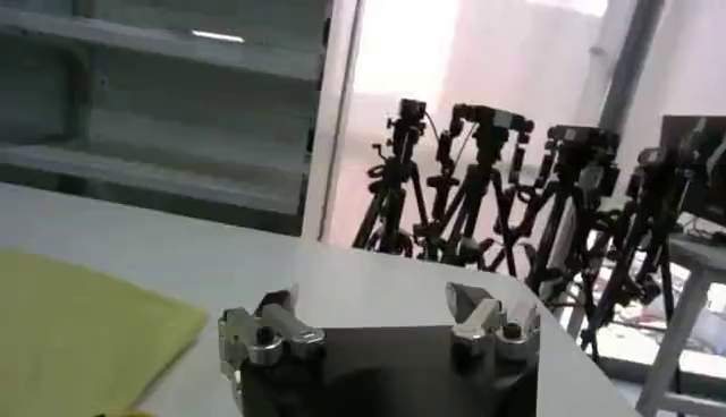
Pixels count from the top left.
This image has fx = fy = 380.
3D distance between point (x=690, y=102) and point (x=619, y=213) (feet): 2.1
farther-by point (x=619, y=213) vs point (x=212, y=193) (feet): 0.8
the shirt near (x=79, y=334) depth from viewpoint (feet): 0.9
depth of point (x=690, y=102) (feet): 4.9
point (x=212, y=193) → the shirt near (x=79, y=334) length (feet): 2.6
